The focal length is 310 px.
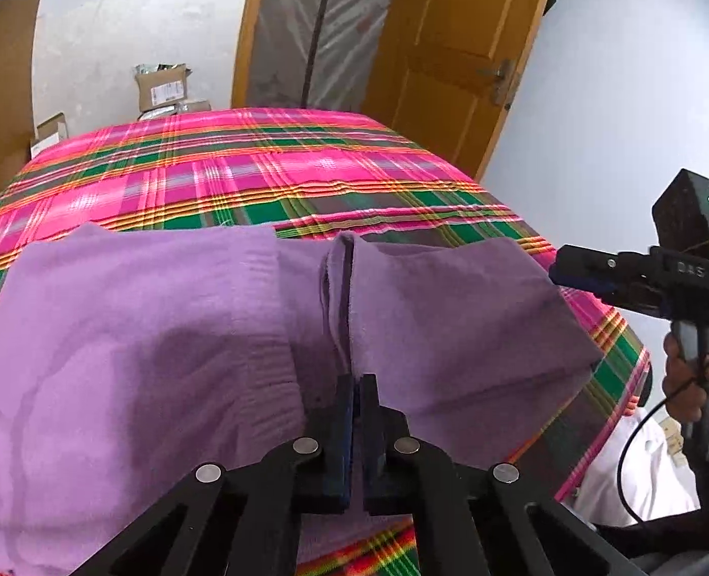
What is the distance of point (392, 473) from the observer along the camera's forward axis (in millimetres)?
71

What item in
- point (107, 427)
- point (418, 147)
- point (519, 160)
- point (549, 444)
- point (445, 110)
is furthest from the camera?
point (445, 110)

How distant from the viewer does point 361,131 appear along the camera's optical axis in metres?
0.551

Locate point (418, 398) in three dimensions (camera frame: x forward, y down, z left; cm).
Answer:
(15.0, 5.6, -3.2)

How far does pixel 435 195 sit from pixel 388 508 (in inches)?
14.66

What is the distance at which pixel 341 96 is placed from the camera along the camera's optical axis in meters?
1.632

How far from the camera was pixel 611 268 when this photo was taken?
15.2 centimetres

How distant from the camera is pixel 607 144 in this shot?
70.1 centimetres

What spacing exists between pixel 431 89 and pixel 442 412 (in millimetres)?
1433

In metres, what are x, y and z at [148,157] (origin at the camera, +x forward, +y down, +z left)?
(0.330, -0.179, 0.277)

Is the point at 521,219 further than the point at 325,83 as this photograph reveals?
No

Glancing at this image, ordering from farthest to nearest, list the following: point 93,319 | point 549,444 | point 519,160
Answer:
point 519,160, point 549,444, point 93,319

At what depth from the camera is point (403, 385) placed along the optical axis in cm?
15.2

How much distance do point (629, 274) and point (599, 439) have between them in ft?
0.395

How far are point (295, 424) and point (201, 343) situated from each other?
2.26 inches

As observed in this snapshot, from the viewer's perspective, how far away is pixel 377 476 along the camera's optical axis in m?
0.070

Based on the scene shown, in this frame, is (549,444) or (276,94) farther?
(276,94)

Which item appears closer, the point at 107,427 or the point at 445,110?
the point at 107,427

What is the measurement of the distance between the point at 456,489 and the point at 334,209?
273 millimetres

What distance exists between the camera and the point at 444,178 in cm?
43.9

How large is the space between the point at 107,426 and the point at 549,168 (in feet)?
4.050

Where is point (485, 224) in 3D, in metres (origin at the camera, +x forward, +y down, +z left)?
(0.354, -0.079, -0.159)

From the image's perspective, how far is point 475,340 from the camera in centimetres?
17.8
